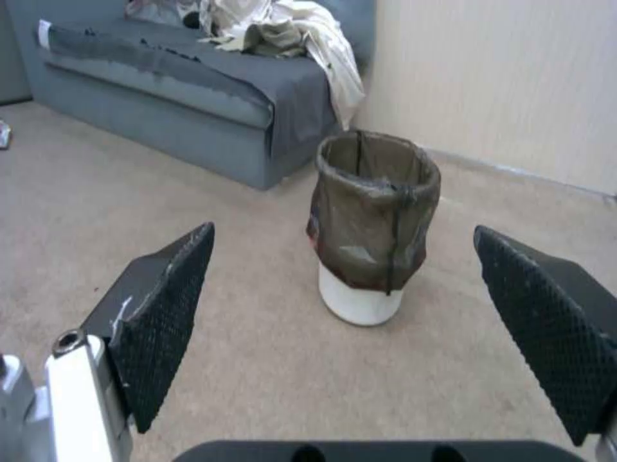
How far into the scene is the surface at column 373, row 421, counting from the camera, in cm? I'd say 51.2 cm.
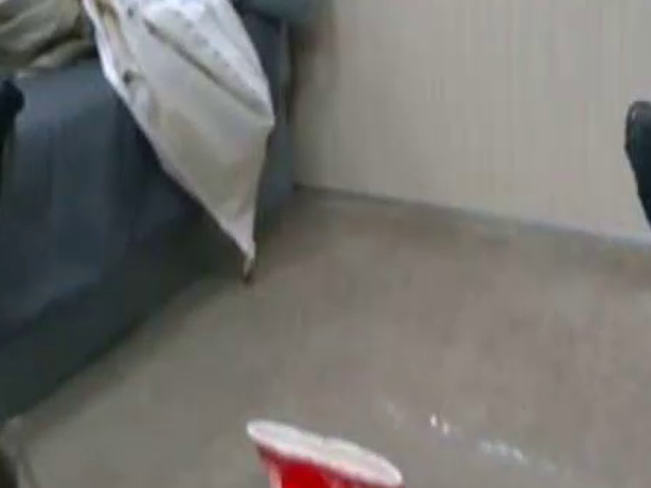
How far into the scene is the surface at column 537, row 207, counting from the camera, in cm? I'd say 112.1 cm.
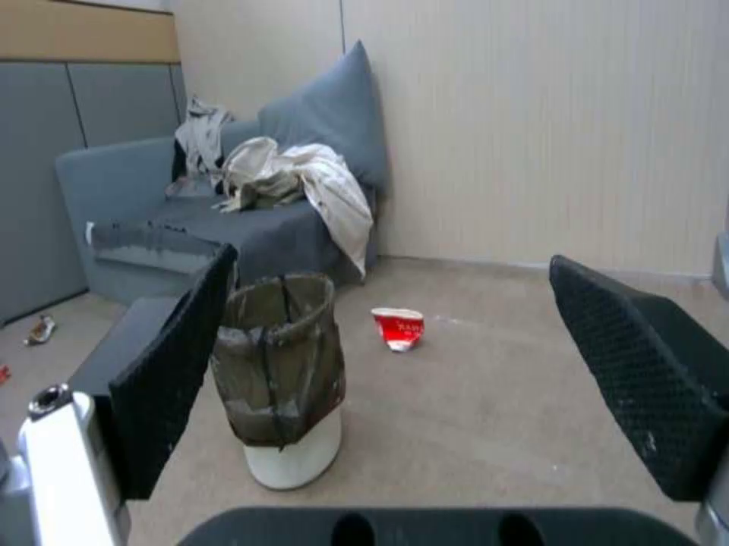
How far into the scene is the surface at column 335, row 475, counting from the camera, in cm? I'd say 69.8 cm.
